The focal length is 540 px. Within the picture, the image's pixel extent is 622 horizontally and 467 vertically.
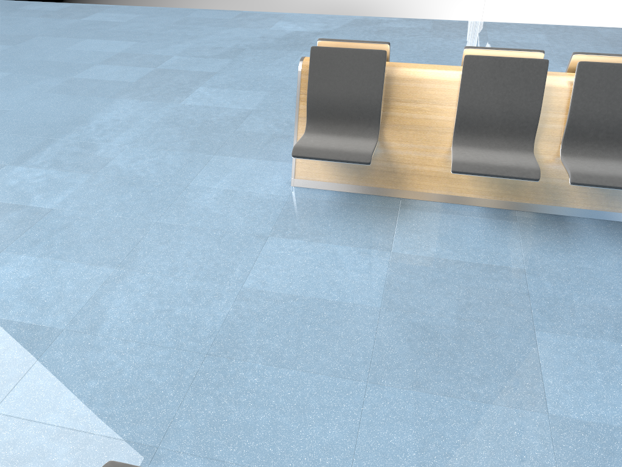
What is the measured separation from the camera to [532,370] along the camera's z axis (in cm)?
238

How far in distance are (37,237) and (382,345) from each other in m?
2.19

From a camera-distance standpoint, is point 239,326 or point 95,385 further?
point 239,326

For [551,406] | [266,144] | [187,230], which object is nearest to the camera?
[551,406]

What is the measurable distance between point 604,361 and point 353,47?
2.41 meters

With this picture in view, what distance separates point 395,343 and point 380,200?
131 cm

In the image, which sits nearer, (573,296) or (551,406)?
(551,406)

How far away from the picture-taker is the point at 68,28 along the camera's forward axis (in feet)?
25.0

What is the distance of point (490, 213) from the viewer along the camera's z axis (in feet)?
11.4

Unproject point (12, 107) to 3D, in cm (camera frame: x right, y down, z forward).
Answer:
(-281, -119, 508)

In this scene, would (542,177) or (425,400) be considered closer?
(425,400)

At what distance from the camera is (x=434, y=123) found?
3477mm

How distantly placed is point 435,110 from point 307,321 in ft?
5.51

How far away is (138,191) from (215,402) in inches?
76.6

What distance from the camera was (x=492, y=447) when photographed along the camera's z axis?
2.06m

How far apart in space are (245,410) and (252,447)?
0.59ft

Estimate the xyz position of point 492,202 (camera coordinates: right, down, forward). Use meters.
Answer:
(1.18, -0.20, 3.51)

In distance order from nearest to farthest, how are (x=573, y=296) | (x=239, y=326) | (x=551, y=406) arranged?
(x=551, y=406)
(x=239, y=326)
(x=573, y=296)

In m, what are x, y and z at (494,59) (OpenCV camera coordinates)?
(1.11, -1.05, 3.26)

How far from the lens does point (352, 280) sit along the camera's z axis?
2.91 m

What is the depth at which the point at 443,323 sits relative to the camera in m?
2.62

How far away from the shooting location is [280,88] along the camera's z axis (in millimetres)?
5473

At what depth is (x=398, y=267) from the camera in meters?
3.00
